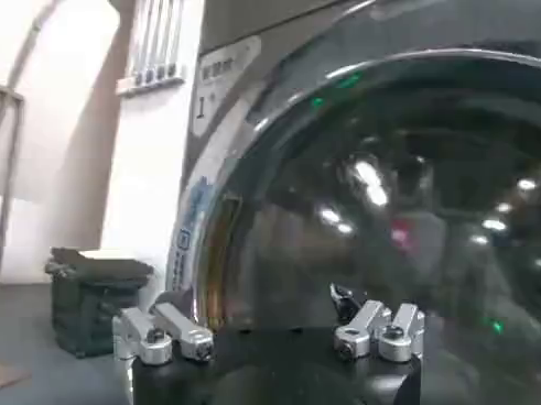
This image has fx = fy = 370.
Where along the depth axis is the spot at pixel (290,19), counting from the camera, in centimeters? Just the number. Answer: 44.6
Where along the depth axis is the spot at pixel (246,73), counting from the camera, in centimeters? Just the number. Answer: 48.5
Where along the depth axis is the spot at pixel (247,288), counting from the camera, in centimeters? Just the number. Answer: 43.3
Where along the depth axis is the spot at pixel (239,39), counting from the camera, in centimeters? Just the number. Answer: 50.2
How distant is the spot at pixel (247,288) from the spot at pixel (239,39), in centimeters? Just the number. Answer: 33.5
